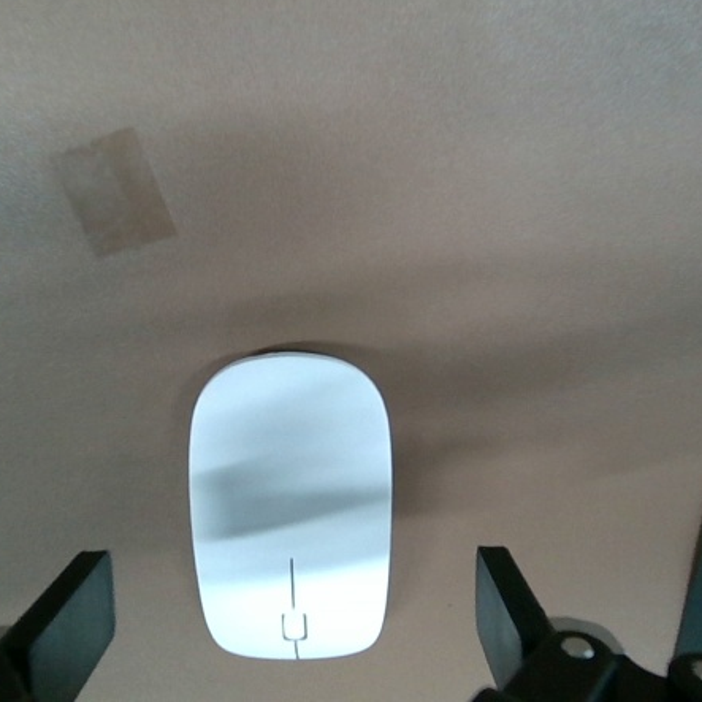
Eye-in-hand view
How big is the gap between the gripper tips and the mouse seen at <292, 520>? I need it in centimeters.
2.3
